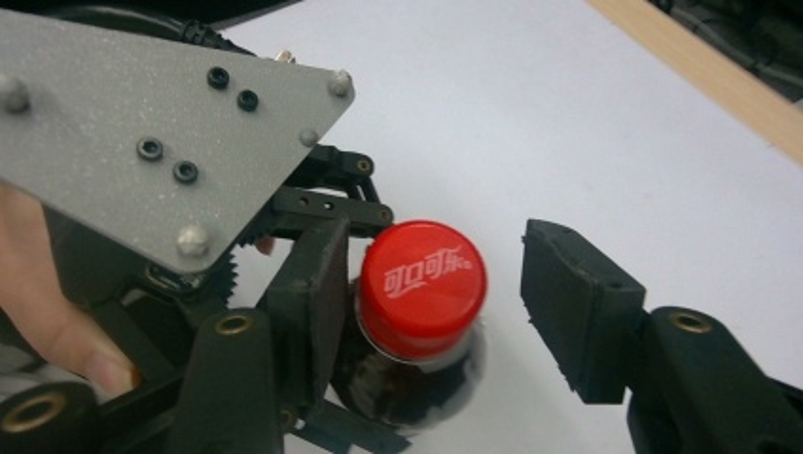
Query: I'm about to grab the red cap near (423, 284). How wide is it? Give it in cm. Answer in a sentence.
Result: My estimate is 2.7cm.
